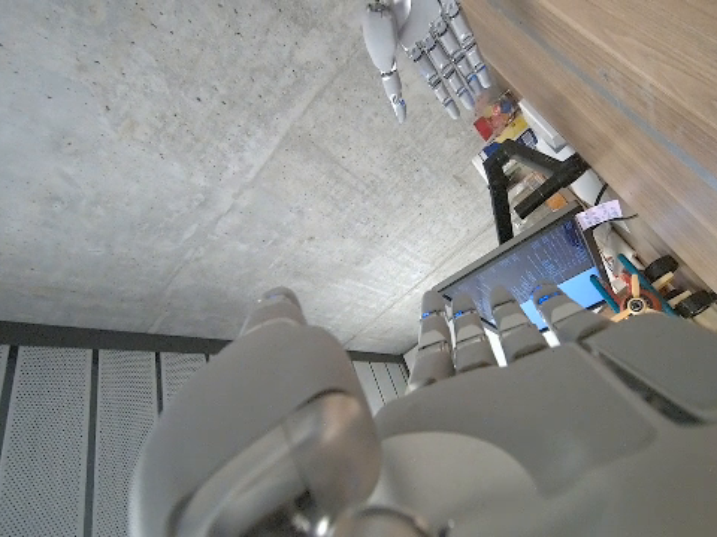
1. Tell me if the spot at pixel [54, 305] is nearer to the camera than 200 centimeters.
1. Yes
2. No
1
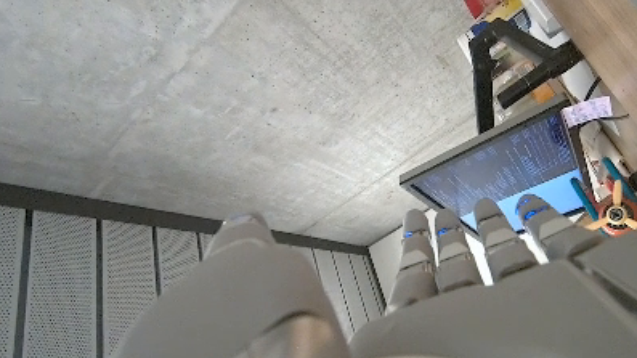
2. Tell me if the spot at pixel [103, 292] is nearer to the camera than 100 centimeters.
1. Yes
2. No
2
